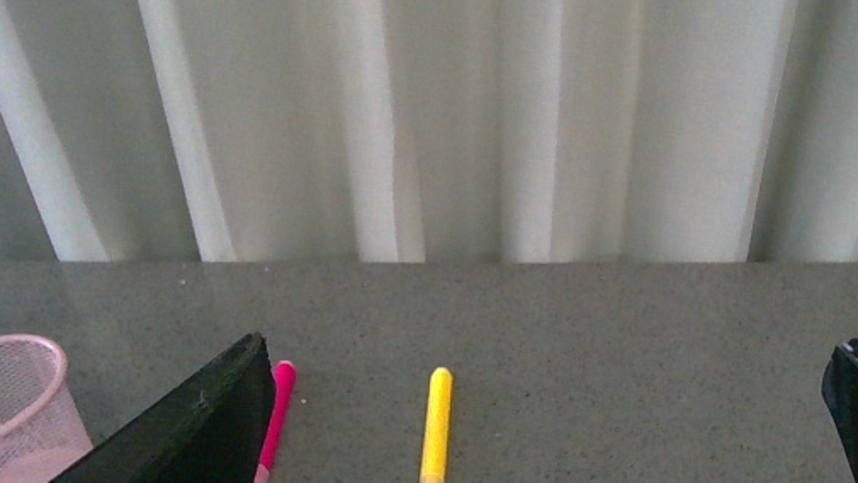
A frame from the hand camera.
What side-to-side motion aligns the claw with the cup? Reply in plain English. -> Approximately 24.6 centimeters to the left.
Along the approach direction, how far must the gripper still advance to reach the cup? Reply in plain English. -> That'd be 15.9 centimeters.
